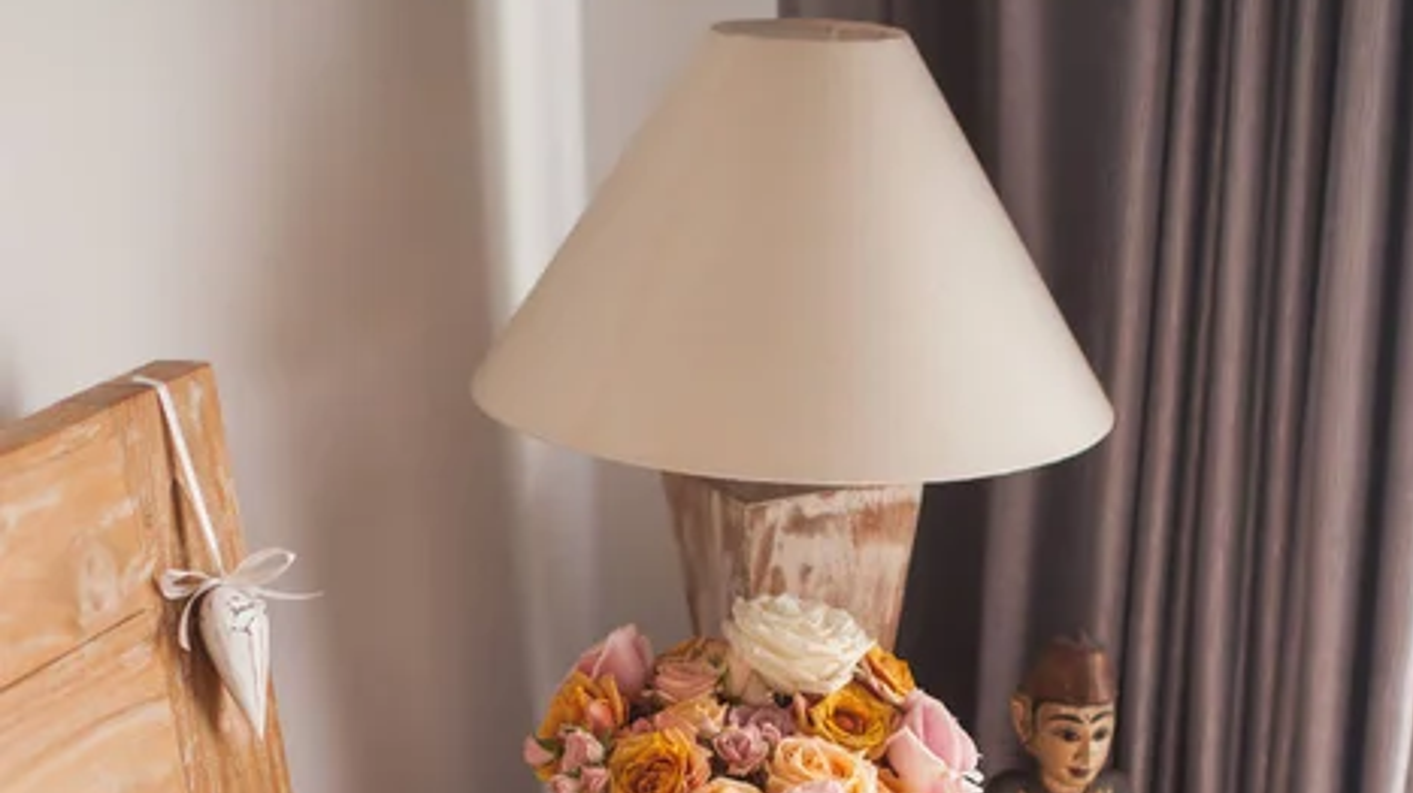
Query: What is the depth value of the white lampshade?
Result: ~1.81 meters.
Query: Tell me how far into the scene the spot at 818,55 sits, measured from the camera.
Result: ~1.81 meters.
Query: How far is the spot at 104,74 from where the picture was taken?
Result: ~1.74 meters.
Query: Find the distance between the spot at 1072,573 and the camera.
Result: ~2.23 meters.
